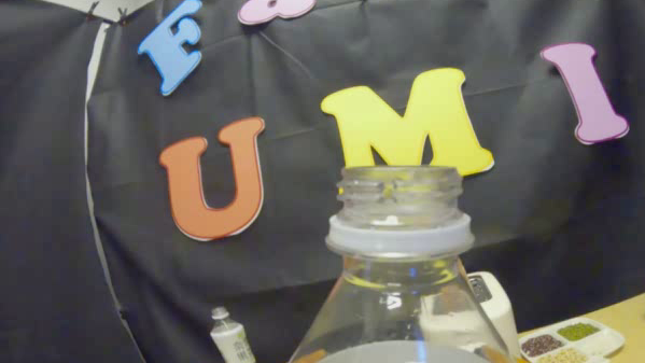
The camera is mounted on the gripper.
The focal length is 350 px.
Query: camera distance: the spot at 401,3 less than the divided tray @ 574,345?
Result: No.
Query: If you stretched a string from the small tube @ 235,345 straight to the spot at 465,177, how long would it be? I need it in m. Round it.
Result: 0.57 m.
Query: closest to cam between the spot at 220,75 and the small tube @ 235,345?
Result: The small tube @ 235,345.
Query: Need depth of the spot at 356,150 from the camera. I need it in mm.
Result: 727 mm.
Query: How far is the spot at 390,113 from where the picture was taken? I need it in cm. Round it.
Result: 72 cm.
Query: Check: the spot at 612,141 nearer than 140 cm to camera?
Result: Yes.
